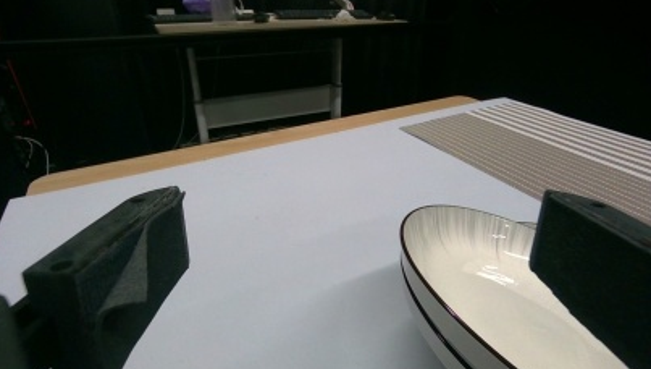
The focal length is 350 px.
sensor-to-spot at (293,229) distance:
0.3 m
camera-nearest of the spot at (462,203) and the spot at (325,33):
The spot at (462,203)
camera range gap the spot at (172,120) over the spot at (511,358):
1.5 m
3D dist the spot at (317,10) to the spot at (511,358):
1.5 m
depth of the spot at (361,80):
2.0 m
